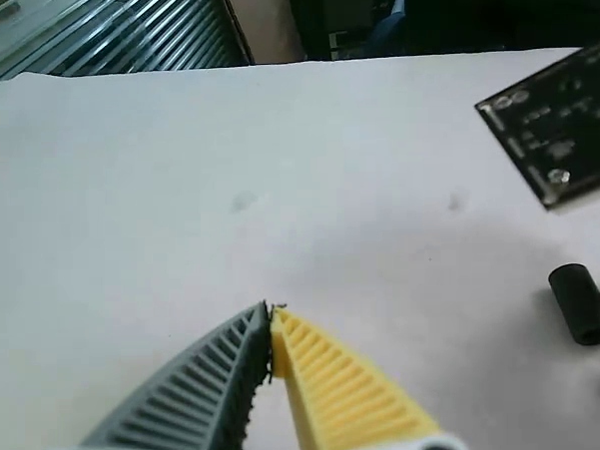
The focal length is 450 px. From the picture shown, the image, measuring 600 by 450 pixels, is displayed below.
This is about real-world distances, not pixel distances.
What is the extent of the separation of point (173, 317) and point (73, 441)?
0.240ft

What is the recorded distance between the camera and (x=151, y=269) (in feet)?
0.923

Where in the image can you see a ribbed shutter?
(106, 21)

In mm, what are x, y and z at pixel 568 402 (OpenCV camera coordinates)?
(110, 73, 186)

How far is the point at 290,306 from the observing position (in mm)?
244

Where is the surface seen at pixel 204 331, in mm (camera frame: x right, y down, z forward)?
(-51, 57, 241)

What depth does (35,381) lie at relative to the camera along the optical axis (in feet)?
0.779

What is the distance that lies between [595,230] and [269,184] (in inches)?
7.86

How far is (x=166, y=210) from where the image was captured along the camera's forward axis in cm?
32.0

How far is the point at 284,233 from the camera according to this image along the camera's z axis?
283 millimetres

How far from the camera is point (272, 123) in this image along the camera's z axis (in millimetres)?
379

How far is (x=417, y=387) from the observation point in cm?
20.1

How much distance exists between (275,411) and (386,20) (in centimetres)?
71.6

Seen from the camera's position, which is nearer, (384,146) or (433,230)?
(433,230)

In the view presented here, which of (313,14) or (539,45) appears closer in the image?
(539,45)

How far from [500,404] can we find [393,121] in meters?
0.224

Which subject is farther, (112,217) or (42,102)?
(42,102)

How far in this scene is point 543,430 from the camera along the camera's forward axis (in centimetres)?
18.1
